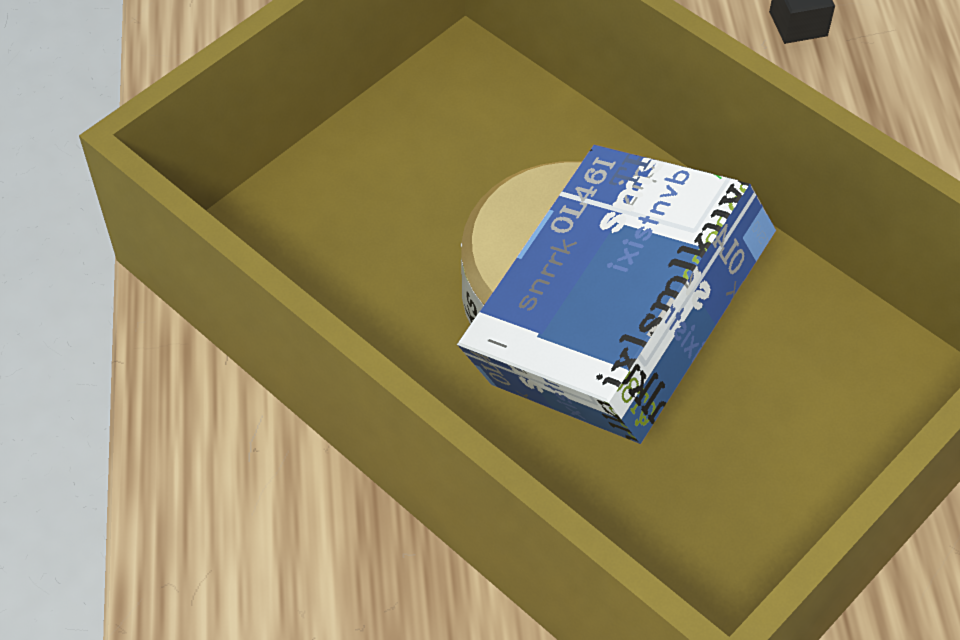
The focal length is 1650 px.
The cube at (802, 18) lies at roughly 710 millimetres from the camera.
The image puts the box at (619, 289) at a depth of 544 millimetres.
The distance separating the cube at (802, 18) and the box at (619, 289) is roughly 225 millimetres.
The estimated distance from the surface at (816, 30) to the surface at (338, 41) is 211 millimetres.
